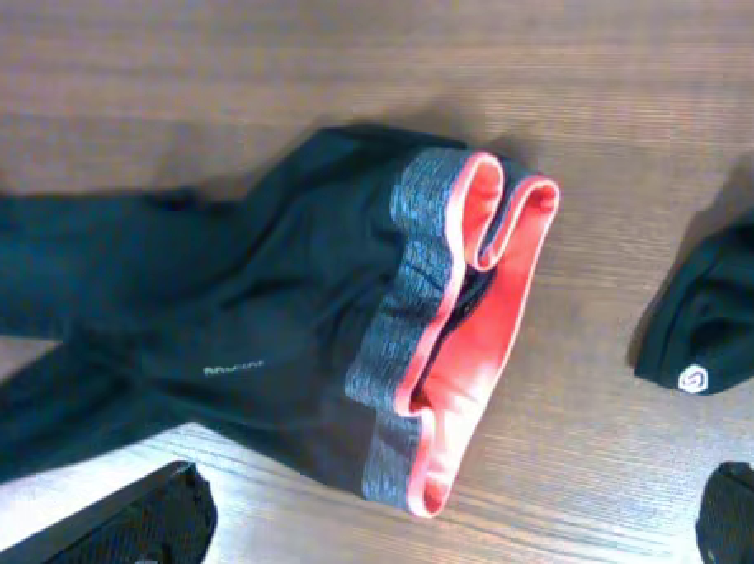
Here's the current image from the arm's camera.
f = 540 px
Which way, and how far, should the hand shift sideways to be centered on the dark garment seen at 251,315? Answer in a sentence.
The left-right offset of the dark garment seen at 251,315 with respect to the end effector is 13.6 cm left.
Teleop check — nudging the hand 56 cm forward, would it still be short of the dark garment seen at 251,315?
No
